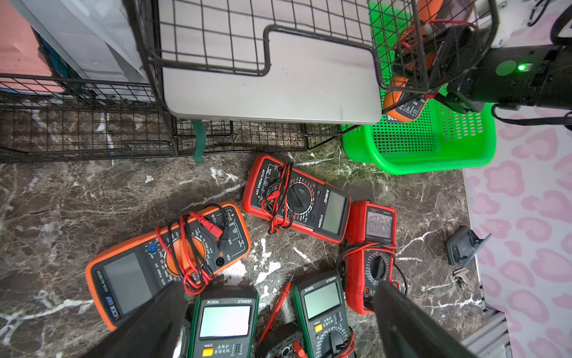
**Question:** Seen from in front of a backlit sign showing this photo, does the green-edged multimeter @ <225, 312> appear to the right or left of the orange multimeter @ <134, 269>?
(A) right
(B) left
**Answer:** A

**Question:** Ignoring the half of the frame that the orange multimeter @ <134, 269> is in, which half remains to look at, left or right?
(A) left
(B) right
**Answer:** B

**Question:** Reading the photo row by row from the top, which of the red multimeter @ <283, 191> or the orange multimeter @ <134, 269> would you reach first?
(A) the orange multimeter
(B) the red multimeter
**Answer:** B

